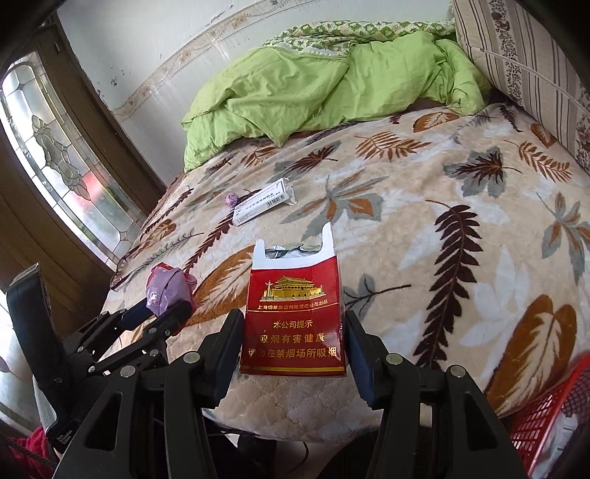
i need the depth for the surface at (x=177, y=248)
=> around 17.3in
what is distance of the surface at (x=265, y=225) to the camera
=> around 14.5in
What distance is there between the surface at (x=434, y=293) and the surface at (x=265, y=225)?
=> around 10.7in
